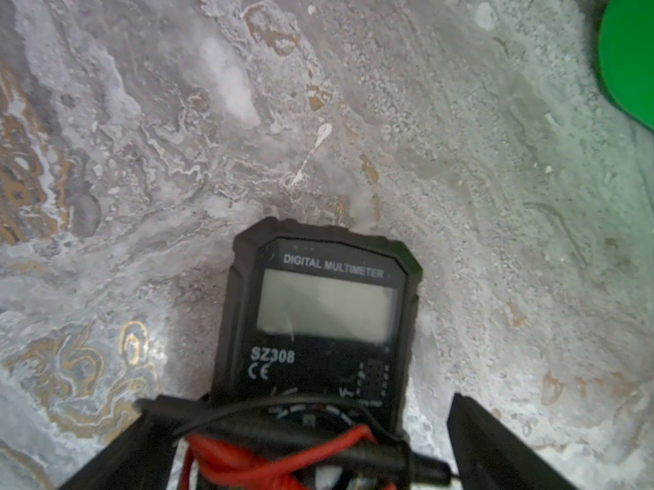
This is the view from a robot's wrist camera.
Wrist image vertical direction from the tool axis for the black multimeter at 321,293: Up
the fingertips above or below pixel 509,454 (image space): Above
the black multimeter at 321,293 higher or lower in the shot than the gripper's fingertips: Higher
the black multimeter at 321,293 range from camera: 0.090 meters
